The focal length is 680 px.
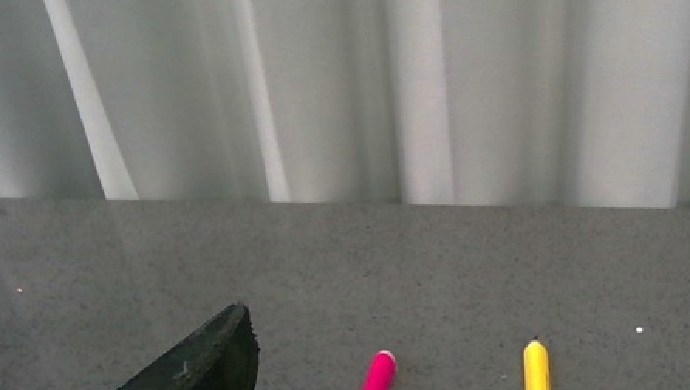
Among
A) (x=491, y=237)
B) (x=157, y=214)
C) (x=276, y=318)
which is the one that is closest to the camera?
(x=276, y=318)

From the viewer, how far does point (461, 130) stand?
58.4cm

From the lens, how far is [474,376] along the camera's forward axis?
439 mm

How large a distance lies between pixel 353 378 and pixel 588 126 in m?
0.296

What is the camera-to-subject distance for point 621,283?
496 millimetres

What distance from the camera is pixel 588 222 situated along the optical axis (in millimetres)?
579

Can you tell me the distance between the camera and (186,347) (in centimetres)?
9.1

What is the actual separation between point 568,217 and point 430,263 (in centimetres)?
13.9

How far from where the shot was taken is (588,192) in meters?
0.602

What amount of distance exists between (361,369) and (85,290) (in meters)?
0.250

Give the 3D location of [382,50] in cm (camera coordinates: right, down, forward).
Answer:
(3.4, -12.6, 59.4)

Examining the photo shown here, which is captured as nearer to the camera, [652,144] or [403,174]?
[652,144]

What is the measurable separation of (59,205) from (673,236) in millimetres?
582

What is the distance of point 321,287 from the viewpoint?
547mm

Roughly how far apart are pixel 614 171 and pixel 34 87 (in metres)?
0.552

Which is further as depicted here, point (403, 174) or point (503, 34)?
point (403, 174)

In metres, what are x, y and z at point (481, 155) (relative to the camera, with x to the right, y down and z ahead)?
(0.124, -0.035, 0.602)

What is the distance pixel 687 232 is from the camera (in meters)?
0.546

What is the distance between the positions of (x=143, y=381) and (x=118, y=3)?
22.80 inches

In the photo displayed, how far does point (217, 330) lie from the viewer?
0.311 feet

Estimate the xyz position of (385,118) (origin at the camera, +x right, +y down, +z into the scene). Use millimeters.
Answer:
(39, -71, 631)

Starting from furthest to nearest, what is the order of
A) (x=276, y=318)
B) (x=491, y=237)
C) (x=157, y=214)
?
1. (x=157, y=214)
2. (x=491, y=237)
3. (x=276, y=318)

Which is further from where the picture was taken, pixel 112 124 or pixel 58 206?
pixel 58 206
